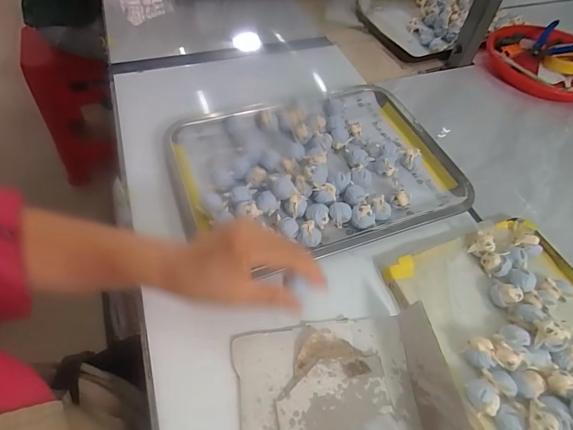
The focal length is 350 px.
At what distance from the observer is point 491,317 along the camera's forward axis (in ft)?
1.212

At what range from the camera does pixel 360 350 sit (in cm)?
33.6

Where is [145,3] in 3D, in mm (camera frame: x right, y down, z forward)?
(-353, -527, 875)

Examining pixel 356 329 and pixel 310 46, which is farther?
pixel 310 46

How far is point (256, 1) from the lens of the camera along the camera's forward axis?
875 mm

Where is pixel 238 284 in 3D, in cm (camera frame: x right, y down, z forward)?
(-3.8, 5.5, 27.8)

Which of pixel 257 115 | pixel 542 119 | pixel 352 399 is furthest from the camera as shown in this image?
pixel 542 119

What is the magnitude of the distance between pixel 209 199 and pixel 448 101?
1.453 feet

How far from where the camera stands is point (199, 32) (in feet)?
3.198

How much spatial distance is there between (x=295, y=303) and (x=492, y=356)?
192mm

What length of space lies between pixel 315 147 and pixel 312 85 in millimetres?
293

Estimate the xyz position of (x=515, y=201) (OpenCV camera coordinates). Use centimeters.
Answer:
(30.5, -1.8, 46.8)

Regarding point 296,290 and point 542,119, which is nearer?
point 296,290

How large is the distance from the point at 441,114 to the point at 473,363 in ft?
1.311

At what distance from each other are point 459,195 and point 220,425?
375 mm

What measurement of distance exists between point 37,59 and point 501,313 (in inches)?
59.00

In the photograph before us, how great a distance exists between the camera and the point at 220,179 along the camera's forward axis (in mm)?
436

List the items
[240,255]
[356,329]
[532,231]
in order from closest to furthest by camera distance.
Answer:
[240,255]
[356,329]
[532,231]

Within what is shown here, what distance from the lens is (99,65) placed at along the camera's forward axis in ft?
3.874

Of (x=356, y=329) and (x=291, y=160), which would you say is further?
(x=291, y=160)

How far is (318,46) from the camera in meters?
0.668

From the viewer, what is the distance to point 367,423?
301 mm

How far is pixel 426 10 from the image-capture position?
770 mm
